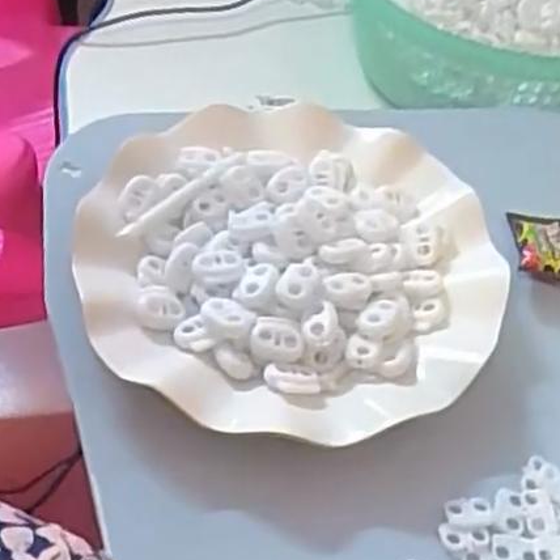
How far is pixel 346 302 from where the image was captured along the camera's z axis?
360 mm

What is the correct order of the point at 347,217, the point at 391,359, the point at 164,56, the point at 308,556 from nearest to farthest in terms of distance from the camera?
the point at 308,556 → the point at 391,359 → the point at 347,217 → the point at 164,56

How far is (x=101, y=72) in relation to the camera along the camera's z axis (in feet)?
2.186

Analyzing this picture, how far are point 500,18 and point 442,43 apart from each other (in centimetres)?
6.9

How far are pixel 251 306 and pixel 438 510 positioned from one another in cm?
10.8

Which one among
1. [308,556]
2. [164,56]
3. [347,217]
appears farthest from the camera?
[164,56]

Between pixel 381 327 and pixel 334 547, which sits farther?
pixel 381 327

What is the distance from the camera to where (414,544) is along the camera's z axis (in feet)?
1.048

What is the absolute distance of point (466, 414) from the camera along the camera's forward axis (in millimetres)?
339

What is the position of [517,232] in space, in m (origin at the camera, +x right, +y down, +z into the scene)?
(0.118, -0.024, 0.430)

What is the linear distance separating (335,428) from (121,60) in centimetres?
41.9

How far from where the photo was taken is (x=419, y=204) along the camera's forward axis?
408mm

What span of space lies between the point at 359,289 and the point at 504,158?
15.7cm

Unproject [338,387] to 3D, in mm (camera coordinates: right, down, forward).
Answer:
(23, 43, 345)

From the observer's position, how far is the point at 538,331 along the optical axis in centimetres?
39.8

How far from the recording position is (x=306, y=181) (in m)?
0.399

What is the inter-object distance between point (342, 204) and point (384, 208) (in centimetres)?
2.2

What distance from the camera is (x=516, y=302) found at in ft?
1.322

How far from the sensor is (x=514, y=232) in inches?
16.99

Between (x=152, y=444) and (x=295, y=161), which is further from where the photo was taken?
(x=295, y=161)

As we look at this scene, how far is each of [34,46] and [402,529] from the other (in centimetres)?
92.6

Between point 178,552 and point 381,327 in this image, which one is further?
point 381,327

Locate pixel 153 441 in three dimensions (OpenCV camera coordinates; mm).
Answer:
(-48, 62, 331)
